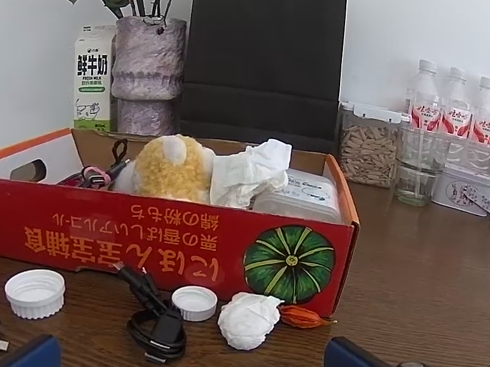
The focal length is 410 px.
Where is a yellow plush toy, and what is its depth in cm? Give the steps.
Pixel: (172, 167)
Edges: (132, 161), (212, 172)
Apparent size = √((212 - 132)² + (172 - 161)²) = 81 px
Real size ≈ 6.2 cm
Depth = focal length · real size / apparent size = 410 · 6.2 / 81 = 31.4 cm
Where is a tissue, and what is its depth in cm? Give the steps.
Pixel: (248, 317)
Edges: (219, 316), (274, 326)
Apparent size = √((274 - 219)² + (326 - 316)²) = 56 px
Real size ≈ 3.4 cm
Depth = focal length · real size / apparent size = 410 · 3.4 / 56 = 24.9 cm
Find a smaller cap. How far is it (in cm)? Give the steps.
Pixel: (197, 303)
Edges: (173, 303), (217, 303)
Apparent size = 217 - 173 = 44 px
Real size ≈ 2.9 cm
Depth = focal length · real size / apparent size = 410 · 2.9 / 44 = 27.0 cm
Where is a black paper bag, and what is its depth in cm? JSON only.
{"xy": [264, 51], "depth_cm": 58.9}
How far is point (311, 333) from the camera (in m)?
0.259
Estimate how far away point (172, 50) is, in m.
0.643
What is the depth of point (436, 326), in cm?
26.8
